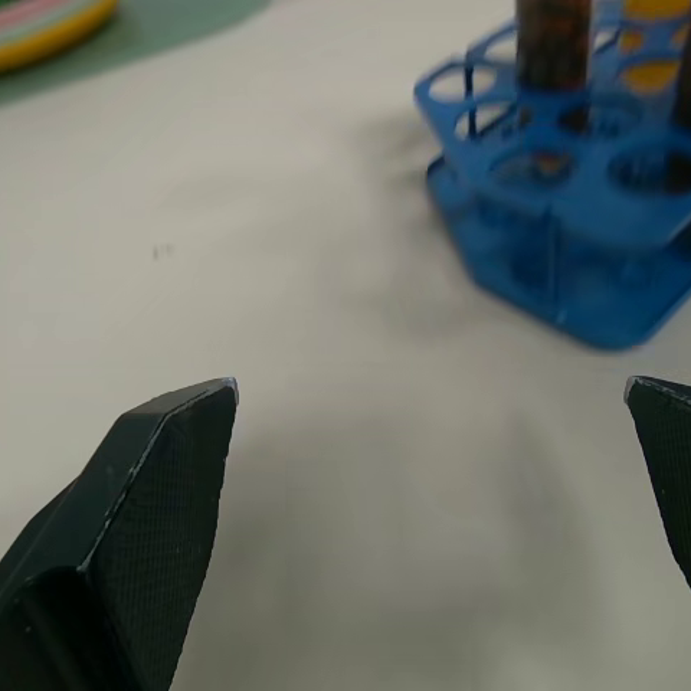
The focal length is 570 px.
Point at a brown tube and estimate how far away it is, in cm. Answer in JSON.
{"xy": [553, 28], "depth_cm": 19.4}
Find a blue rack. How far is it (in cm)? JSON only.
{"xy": [590, 212], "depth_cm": 16.4}
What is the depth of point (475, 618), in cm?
12.6
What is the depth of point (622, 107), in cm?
19.7
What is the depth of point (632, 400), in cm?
10.0
